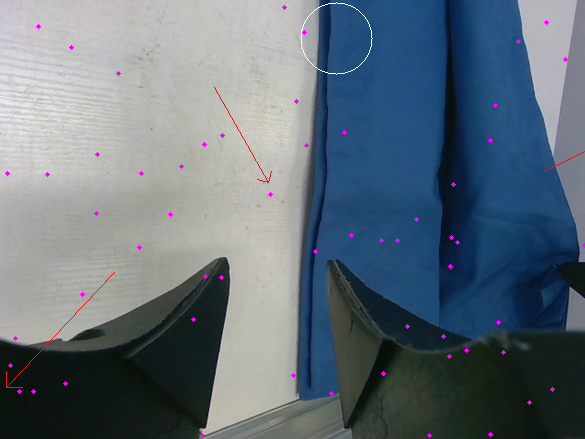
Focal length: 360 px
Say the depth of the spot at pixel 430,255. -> 0.397 m
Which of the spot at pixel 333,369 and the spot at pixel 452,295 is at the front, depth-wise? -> The spot at pixel 333,369
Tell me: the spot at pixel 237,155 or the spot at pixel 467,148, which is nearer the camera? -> The spot at pixel 237,155
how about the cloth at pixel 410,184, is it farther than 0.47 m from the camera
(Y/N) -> N
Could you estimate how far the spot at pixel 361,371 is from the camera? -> 0.077 m
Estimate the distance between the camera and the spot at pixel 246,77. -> 0.270 m
